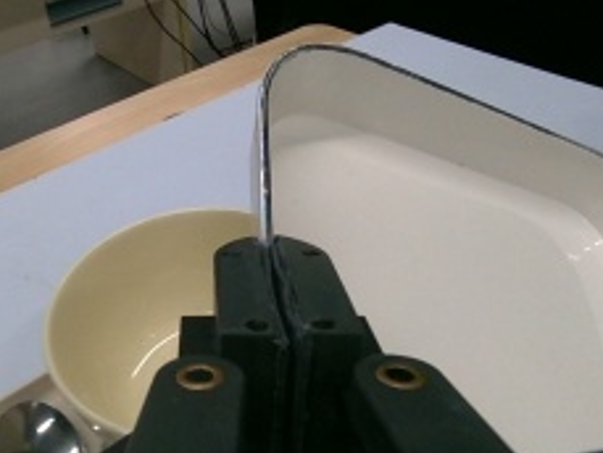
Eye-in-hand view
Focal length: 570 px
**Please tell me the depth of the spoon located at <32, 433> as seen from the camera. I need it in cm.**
Roughly 21.9 cm

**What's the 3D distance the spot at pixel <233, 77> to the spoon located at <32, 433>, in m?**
Roughly 0.420 m

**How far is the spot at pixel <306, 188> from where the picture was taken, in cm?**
Roughly 19.1 cm

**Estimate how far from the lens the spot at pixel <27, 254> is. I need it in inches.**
Roughly 13.2 in

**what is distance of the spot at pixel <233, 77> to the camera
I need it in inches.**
Roughly 22.3 in

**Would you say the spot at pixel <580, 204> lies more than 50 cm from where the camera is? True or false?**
False

